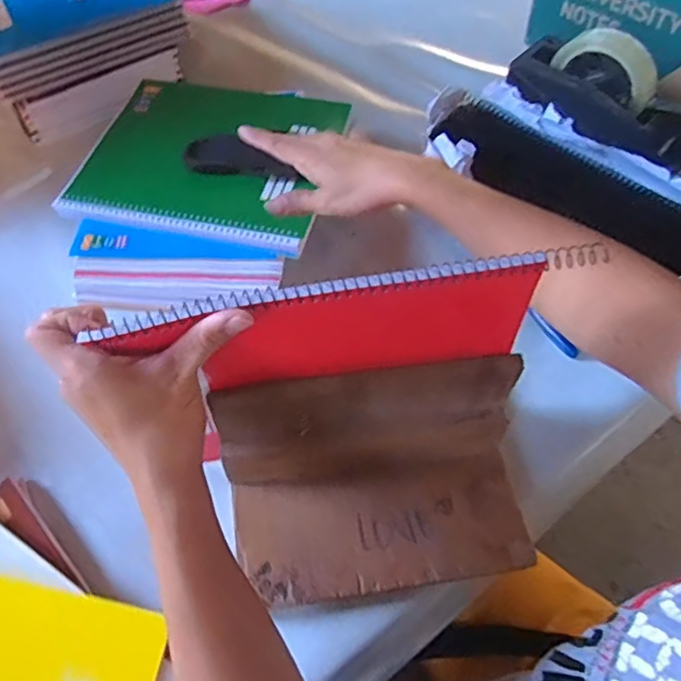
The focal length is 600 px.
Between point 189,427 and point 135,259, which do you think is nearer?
point 189,427

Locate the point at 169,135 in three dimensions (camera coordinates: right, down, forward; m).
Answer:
(-0.185, -0.221, 0.611)

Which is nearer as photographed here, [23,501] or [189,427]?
[189,427]

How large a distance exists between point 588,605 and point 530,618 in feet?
0.198

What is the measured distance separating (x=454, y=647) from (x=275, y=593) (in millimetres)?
221

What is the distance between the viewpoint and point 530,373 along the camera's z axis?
1.740 feet

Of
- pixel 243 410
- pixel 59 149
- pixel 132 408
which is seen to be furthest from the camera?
pixel 59 149

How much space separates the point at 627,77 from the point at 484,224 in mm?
305

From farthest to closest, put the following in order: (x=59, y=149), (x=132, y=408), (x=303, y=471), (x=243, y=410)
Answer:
(x=59, y=149) > (x=303, y=471) > (x=243, y=410) > (x=132, y=408)

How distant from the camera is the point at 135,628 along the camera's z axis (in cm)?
40.4

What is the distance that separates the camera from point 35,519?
0.454 m

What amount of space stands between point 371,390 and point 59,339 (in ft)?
0.682

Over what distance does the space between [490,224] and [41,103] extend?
0.563 metres

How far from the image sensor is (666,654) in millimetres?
291

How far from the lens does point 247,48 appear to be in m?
0.774

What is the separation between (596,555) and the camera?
122.2cm

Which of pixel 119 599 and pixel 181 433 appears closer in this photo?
pixel 181 433

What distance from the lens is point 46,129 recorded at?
2.234 ft

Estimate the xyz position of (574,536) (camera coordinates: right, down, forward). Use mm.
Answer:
(446, 372, 1240)

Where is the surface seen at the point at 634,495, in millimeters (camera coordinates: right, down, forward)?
(594, 311, 1313)

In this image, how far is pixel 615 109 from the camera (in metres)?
0.599

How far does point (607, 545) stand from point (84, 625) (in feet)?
3.562

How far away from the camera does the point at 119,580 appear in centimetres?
44.0
